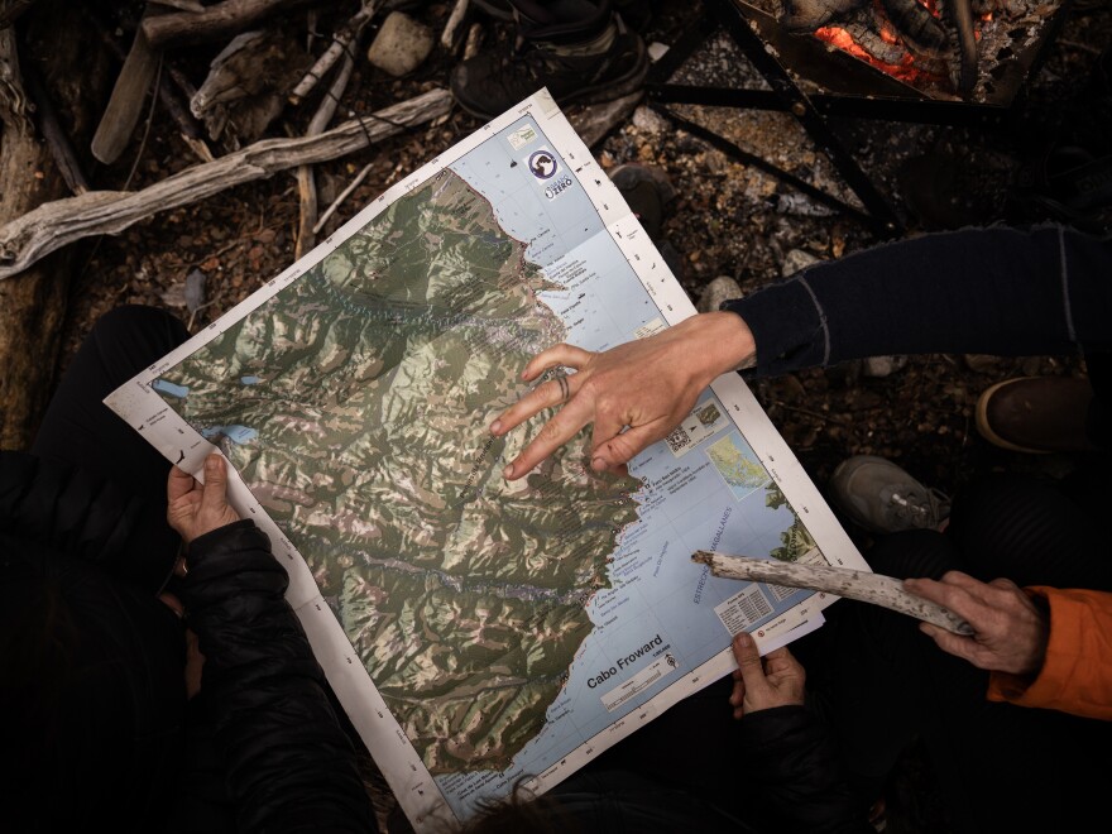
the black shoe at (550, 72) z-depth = 818 millimeters
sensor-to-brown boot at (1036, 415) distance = 780 millimeters
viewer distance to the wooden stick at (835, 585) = 607 millimeters
